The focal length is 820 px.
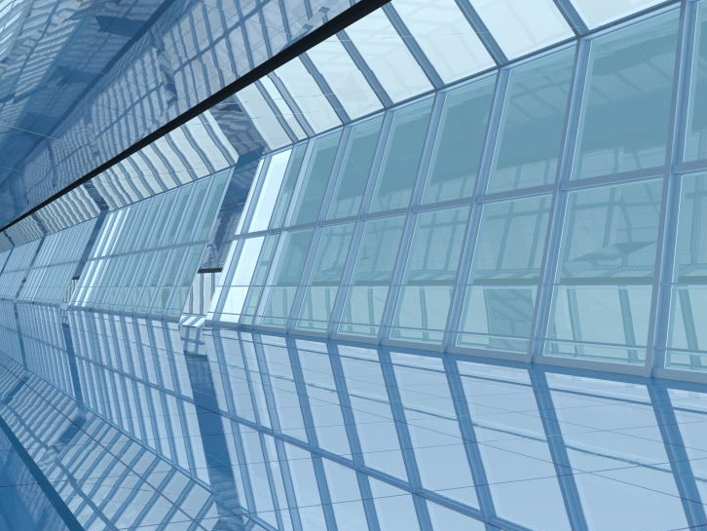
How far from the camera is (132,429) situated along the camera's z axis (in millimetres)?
5967

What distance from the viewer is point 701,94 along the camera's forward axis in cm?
4991

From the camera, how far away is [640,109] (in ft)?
159

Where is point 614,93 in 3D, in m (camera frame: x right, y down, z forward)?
(15.51, -9.80, 48.09)

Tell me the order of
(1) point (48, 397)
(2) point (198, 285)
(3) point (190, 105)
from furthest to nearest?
(2) point (198, 285) > (3) point (190, 105) > (1) point (48, 397)

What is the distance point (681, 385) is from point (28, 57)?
9.46 metres

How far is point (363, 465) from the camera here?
4812mm

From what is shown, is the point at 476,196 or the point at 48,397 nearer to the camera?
the point at 48,397

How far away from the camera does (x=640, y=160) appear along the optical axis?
48.0 m

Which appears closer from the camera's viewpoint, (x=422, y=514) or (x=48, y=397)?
(x=422, y=514)

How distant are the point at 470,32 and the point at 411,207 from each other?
17.5 feet

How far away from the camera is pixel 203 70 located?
35.9 feet

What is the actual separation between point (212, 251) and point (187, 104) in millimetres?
9013

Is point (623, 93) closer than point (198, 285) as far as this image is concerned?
No

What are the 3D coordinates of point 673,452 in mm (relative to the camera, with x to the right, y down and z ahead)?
(1806, 998, 5182)

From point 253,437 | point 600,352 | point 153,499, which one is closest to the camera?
point 153,499

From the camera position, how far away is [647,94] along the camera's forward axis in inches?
1921

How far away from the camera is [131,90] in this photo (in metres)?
12.6

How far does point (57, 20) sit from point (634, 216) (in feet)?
138

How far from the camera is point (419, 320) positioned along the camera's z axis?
39.8 meters

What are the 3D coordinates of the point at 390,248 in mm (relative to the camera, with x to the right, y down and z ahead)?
(1688, -797, 39862)

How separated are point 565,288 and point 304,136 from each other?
27625 mm

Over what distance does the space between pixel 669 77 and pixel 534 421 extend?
158ft
